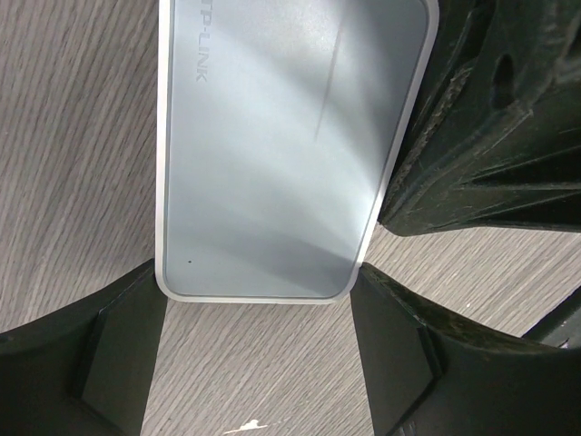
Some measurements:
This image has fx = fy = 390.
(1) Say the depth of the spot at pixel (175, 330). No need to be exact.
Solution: 17 centimetres from the camera.
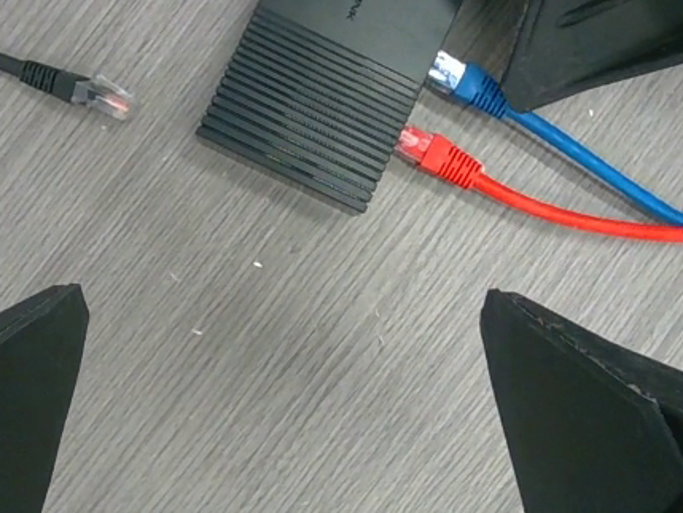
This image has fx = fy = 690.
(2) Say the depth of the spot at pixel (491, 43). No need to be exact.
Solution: 27 centimetres from the camera.
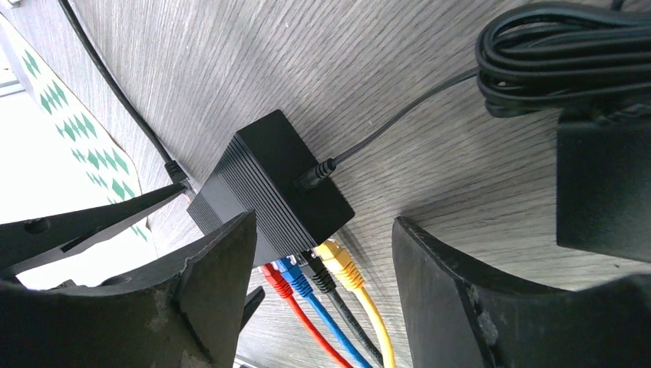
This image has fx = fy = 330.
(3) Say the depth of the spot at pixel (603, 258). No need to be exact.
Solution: 10 centimetres from the camera.
